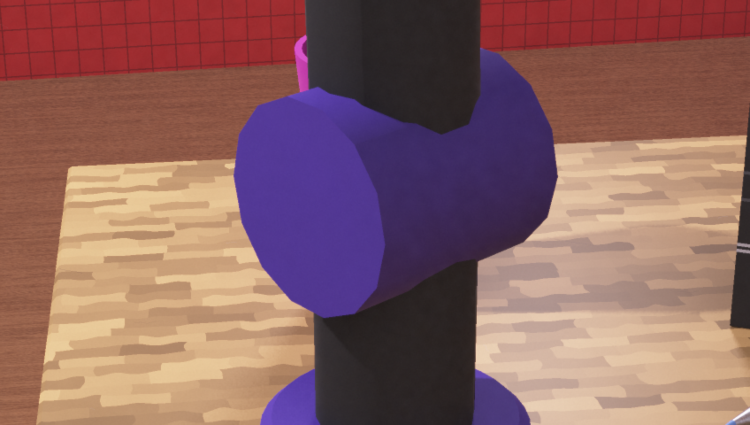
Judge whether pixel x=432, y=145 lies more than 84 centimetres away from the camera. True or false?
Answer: false
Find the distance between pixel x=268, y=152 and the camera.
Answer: In camera coordinates, pixel x=268, y=152 has a depth of 52.7 centimetres.
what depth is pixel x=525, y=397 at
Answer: Looking through the camera, pixel x=525, y=397 is about 65.9 centimetres away.
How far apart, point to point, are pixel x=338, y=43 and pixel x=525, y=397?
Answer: Measured point to point, pixel x=338, y=43 and pixel x=525, y=397 are 20.7 centimetres apart.
